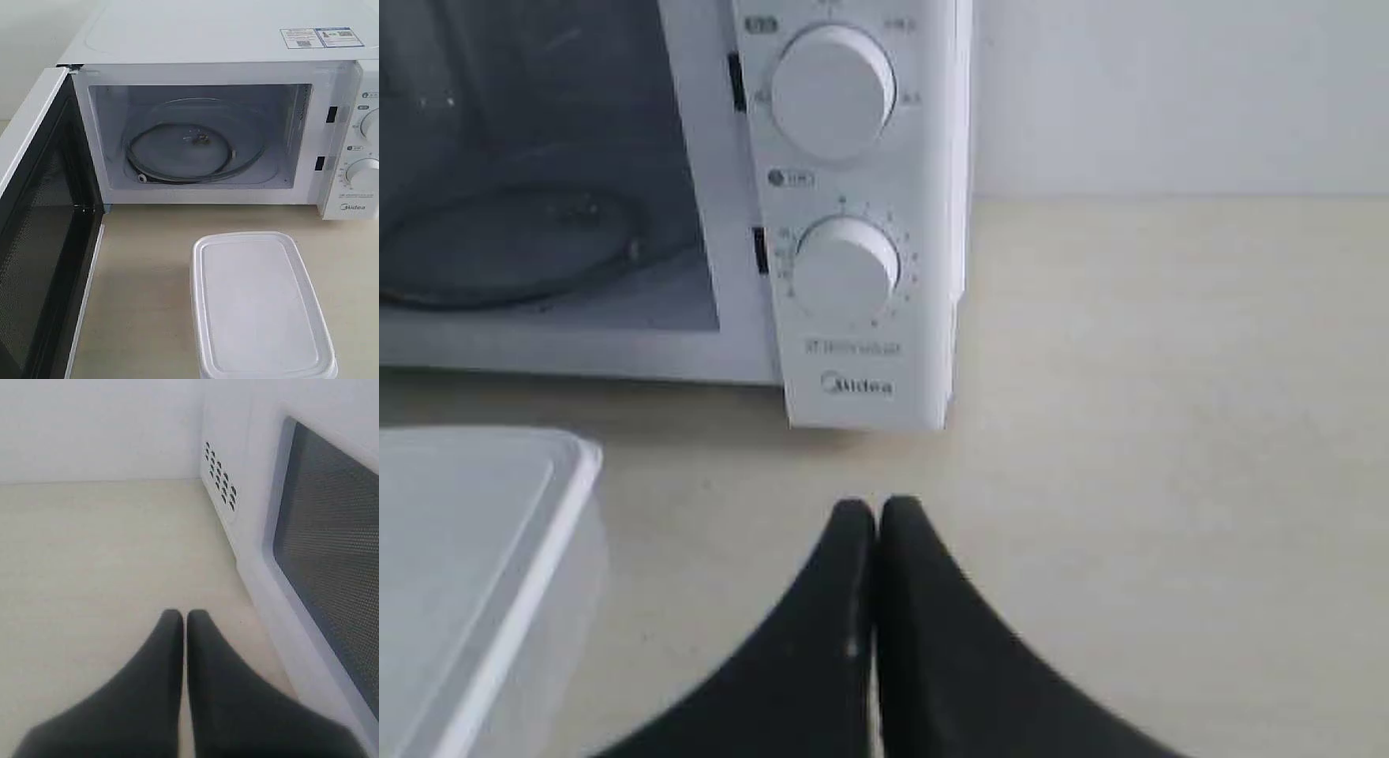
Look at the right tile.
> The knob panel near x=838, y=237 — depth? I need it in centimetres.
Approximately 32.6cm.
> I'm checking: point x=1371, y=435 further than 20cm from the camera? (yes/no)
Yes
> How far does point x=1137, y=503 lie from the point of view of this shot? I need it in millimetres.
377mm from the camera.
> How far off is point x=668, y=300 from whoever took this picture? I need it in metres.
That's 0.453m.
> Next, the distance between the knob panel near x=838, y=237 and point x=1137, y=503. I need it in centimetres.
It's about 19.3cm.
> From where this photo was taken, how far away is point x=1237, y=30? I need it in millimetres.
Estimated at 576mm.
